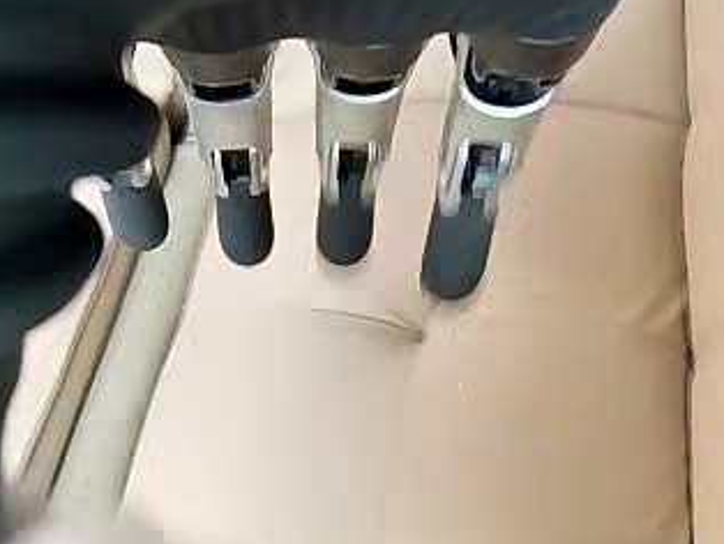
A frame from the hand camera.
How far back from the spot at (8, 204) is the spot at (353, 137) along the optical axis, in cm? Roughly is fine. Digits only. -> 10
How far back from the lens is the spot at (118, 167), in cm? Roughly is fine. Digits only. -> 7
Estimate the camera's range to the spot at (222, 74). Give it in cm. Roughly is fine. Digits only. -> 13
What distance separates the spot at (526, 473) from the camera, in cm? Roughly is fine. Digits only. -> 41
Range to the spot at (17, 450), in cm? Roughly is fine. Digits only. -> 53
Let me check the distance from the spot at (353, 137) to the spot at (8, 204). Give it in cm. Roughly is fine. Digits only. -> 11
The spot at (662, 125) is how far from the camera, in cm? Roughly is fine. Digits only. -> 50
